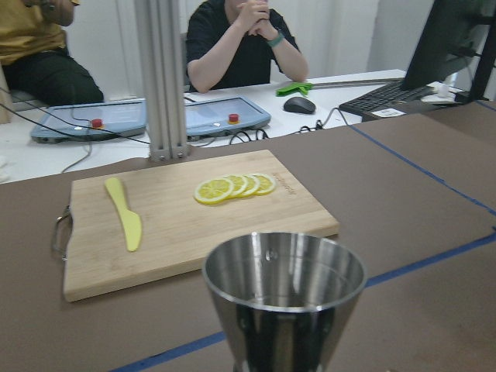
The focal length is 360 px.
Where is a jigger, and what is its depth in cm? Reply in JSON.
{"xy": [284, 288], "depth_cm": 13.5}
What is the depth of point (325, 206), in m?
0.534
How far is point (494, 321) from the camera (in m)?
0.362
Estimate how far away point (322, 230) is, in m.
0.464
